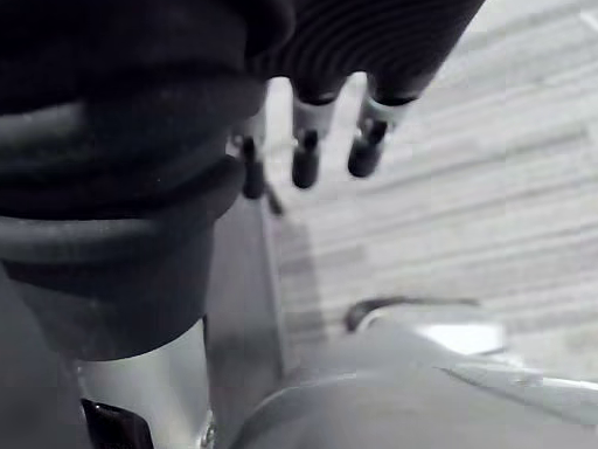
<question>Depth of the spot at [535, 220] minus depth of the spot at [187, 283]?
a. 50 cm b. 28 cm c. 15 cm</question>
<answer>a</answer>
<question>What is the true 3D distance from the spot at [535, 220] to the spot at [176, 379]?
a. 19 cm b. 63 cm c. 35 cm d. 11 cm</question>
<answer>b</answer>
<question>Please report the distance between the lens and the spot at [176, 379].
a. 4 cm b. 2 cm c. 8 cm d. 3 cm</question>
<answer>c</answer>
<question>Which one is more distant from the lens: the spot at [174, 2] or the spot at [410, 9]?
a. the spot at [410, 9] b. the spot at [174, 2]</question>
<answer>a</answer>
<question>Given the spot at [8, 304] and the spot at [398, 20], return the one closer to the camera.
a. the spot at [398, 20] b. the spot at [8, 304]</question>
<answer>a</answer>
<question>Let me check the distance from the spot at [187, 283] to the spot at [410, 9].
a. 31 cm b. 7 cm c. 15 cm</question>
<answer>b</answer>
